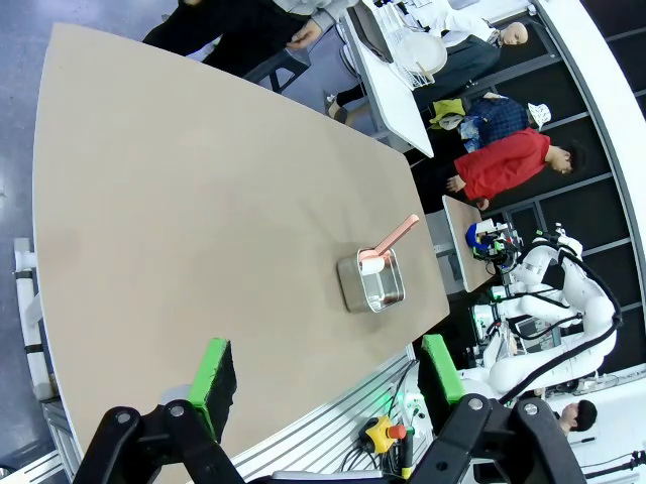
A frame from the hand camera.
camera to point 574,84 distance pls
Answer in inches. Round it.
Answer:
121 inches
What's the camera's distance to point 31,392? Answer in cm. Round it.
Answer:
71 centimeters
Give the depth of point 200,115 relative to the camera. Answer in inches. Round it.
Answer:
20 inches
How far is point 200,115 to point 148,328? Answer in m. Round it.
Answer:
0.32 meters
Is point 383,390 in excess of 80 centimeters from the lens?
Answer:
Yes
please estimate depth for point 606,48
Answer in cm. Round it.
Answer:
267 centimeters
